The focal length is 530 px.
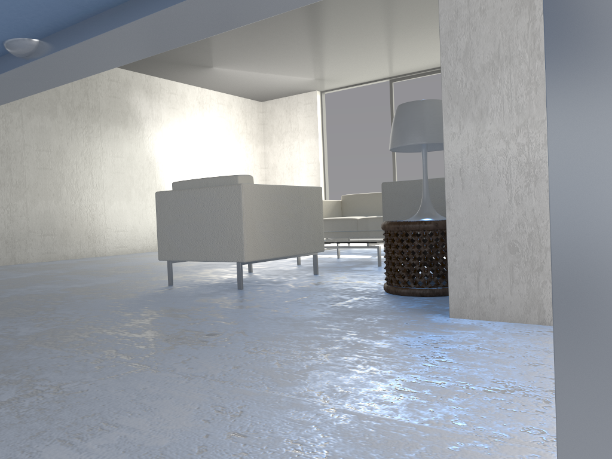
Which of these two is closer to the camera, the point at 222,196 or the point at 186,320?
the point at 186,320

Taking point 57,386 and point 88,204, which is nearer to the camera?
point 57,386

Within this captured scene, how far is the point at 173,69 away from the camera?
7276 mm

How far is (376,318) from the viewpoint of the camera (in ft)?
6.51

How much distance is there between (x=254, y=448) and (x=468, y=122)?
1.40 m

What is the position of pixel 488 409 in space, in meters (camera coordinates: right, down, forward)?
(0.36, 0.35, 1.04)

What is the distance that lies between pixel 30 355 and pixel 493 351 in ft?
4.51

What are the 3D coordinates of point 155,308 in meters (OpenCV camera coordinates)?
(-0.69, 0.36, 2.43)

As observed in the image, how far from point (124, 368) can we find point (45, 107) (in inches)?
228

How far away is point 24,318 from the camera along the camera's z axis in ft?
7.56

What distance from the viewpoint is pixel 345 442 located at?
2.98 feet

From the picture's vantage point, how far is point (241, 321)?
2.03 metres

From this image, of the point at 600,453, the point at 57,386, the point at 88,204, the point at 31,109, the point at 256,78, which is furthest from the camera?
the point at 256,78

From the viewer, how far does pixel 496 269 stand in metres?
1.84

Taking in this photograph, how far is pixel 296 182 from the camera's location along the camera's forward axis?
913 centimetres

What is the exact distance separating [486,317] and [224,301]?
4.10 ft

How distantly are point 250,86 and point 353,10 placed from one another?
10.7ft

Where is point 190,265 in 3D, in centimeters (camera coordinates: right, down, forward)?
(-106, 33, 487)

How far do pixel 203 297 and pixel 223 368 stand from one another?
4.52 ft

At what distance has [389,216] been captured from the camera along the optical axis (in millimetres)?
3282

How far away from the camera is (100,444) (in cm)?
94

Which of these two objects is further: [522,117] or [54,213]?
[54,213]

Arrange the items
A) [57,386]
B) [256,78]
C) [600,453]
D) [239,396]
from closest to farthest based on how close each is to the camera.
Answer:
[600,453] → [239,396] → [57,386] → [256,78]
